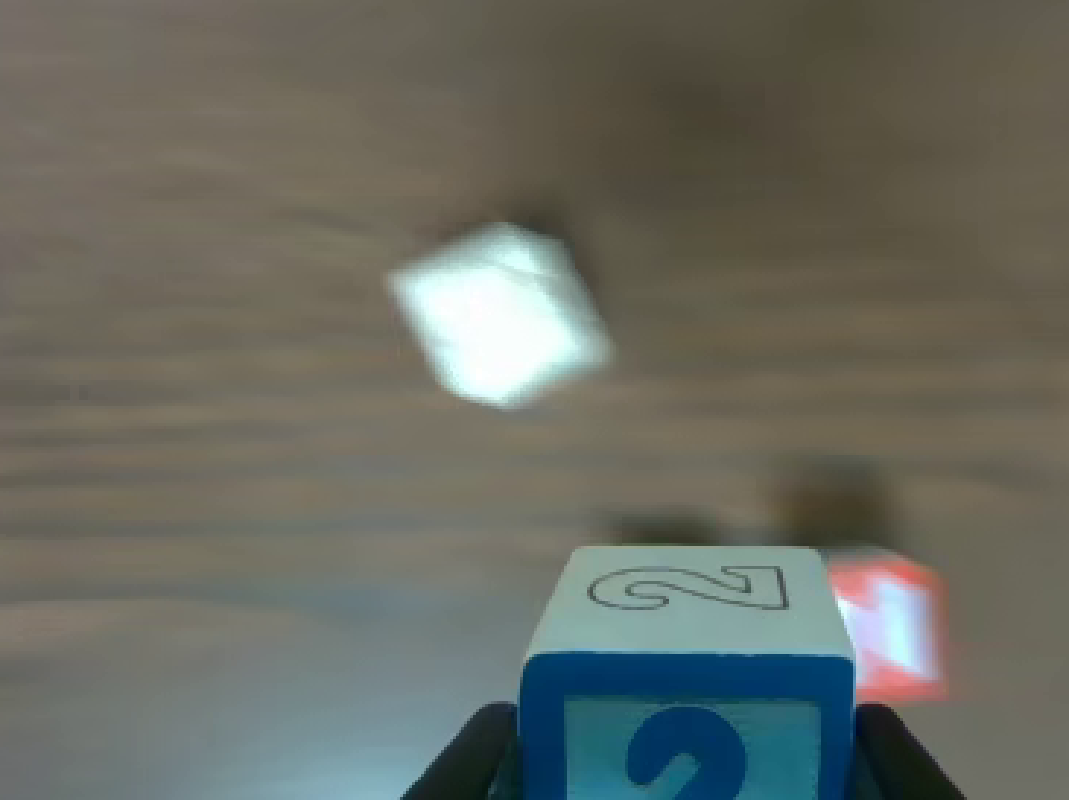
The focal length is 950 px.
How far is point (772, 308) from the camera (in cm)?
24.8
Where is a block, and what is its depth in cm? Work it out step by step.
Location: (690, 670)
Endpoints: (521, 744), (848, 744)
Apparent size = 848 - 521 = 327 px
Physical size: about 2.8 cm
Depth = focal length * physical size / apparent size = 950 * 2.8 / 327 = 8.1 cm
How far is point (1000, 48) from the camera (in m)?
0.256
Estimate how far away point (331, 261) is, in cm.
23.9
